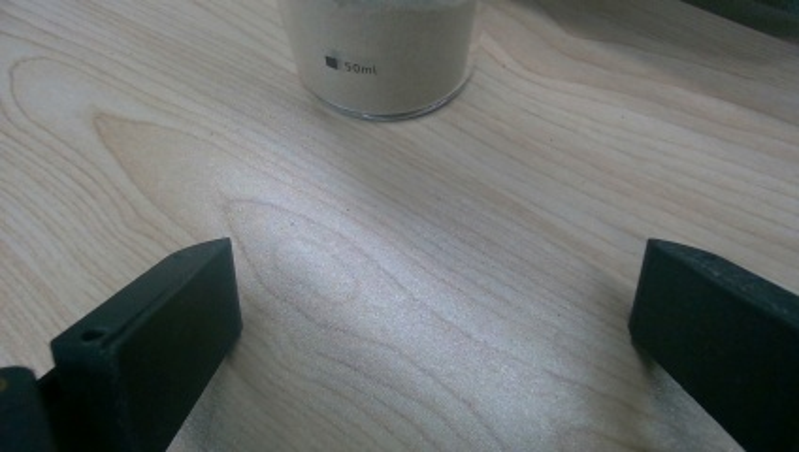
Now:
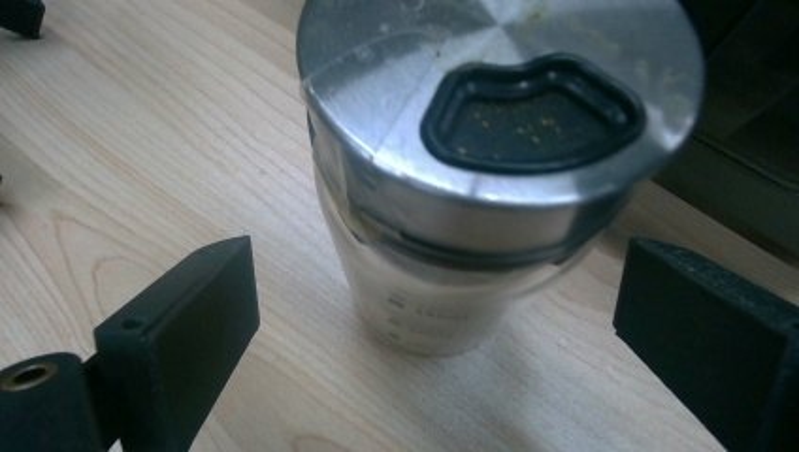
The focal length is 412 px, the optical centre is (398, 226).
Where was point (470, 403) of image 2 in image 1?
[428, 165]
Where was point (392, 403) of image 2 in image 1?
[340, 168]
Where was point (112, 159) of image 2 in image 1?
out of view
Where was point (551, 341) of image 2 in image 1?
[519, 109]
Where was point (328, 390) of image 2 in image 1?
[268, 160]
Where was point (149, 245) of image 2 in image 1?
[77, 48]
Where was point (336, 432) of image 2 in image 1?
[274, 195]
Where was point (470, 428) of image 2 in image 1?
[428, 186]
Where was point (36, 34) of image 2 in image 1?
out of view
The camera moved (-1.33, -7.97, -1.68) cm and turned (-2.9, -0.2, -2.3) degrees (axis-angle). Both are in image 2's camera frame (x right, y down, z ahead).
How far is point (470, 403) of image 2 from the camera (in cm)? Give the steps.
Match in image 1: (428, 165)
Lens distortion: small
Corrected for the turn = (428, 165) rotated by (2.9, 0.2, 2.3) degrees = (433, 145)
Shift in y = 145 - 403 = -258 px
Pixels from centre = 145 - 226 = -81 px
Depth = (focal length * move down - pixels from centre * move ahead) / shift = (412 * (-7.97) - (-81) * (-1.68)) / (-258) = (-3283.64 - 136.08) / (-258) = -3419.72 / (-258) = 13.3 cm
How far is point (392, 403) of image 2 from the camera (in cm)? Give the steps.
Match in image 1: (340, 168)
Lens distortion: small
Corrected for the turn = (340, 168) rotated by (2.9, 0.2, 2.3) degrees = (344, 144)
Shift in y = 144 - 403 = -259 px
Pixels from centre = 144 - 226 = -82 px
Depth = (focal length * move down - pixels from centre * move ahead) / shift = (412 * (-7.97) - (-82) * (-1.68)) / (-259) = (-3283.64 - 137.76) / (-259) = -3421.4 / (-259) = 13.2 cm
